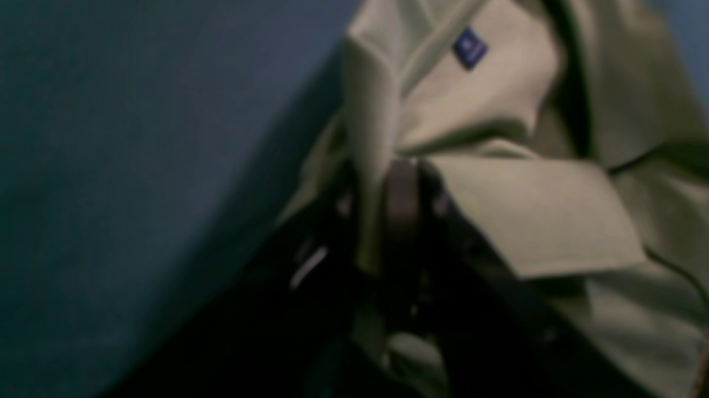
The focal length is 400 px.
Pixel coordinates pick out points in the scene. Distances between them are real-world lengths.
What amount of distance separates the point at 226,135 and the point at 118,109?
2.9 centimetres

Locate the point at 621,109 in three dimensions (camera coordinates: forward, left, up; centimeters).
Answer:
(18.0, -12.5, 4.2)

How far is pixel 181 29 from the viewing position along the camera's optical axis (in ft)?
0.420

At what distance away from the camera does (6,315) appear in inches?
4.21

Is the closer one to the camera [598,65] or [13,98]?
[13,98]

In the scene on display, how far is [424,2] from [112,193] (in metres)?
0.122

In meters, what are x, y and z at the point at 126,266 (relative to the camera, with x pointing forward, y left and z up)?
(0.118, 0.064, -0.019)

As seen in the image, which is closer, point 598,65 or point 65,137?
point 65,137

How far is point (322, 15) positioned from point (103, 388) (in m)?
0.136

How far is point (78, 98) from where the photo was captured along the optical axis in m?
0.116

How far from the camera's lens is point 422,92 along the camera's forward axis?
0.149 m

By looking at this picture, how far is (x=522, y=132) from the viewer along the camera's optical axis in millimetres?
164

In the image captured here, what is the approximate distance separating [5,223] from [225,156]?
57 millimetres

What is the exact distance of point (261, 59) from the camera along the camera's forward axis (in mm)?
138

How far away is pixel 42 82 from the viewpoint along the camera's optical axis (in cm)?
11.3

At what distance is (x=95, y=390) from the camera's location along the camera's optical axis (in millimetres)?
114

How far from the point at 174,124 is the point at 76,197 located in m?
0.033

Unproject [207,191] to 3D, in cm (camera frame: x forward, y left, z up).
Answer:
(12.8, 4.5, 0.2)

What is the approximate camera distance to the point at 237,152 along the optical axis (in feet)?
0.436
